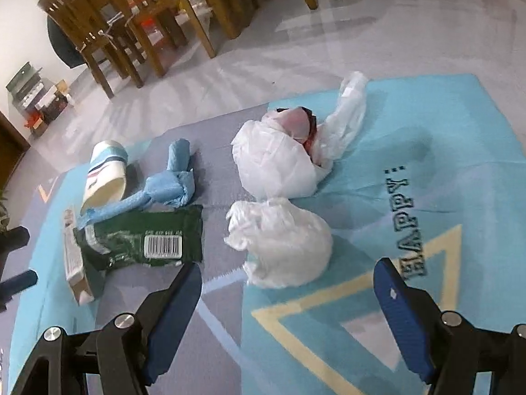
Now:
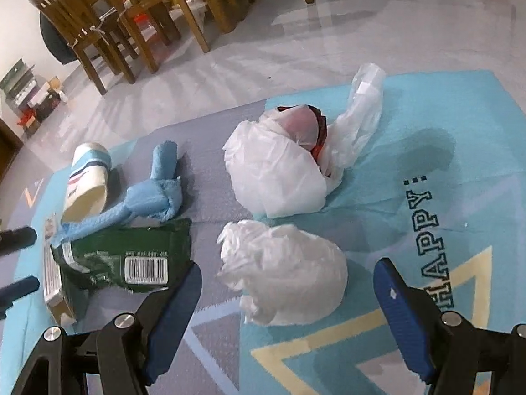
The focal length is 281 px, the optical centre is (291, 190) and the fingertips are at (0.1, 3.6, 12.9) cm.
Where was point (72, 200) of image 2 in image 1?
[92, 191]
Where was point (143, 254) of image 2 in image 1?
[161, 233]
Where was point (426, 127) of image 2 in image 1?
[407, 125]
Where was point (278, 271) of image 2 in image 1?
[275, 246]
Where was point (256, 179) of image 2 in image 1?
[258, 167]
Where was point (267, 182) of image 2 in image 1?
[267, 169]
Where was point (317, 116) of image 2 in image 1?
[308, 116]
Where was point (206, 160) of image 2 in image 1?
[216, 156]
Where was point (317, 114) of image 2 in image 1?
[308, 114]
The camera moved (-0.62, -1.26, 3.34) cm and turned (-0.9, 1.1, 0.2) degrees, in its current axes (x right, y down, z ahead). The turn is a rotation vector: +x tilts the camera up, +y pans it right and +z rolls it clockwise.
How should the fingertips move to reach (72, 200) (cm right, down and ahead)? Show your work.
Match in image 1: (92, 191)
Lens distortion: too large to triangulate
Depth by eye ≈ 22.4 cm
Right of the camera ≈ -22.6 cm
Down from the camera ≈ 1.1 cm
From the fingertips = (right, down, depth) - fingertips = (-22.6, 1.1, 22.4) - (0.1, 3.6, 12.9) = (-22.7, -2.5, 9.5) cm
Between the fingers? no
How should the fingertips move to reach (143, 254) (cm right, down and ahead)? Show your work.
Match in image 1: (161, 233)
Lens distortion: too large to triangulate
Depth by eye ≈ 17.3 cm
Right of the camera ≈ -10.3 cm
Down from the camera ≈ 4.5 cm
From the fingertips = (right, down, depth) - fingertips = (-10.3, 4.5, 17.3) - (0.1, 3.6, 12.9) = (-10.4, 0.9, 4.4) cm
Between the fingers? no
